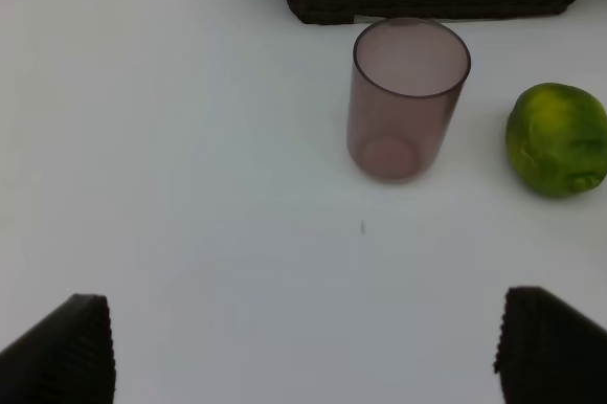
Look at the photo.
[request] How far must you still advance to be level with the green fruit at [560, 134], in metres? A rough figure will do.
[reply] Close to 0.27 m.
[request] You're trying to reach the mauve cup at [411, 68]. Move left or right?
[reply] Right, that's it.
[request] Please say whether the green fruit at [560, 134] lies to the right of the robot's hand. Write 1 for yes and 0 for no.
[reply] 1
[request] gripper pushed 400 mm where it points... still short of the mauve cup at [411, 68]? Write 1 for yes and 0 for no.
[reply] 0
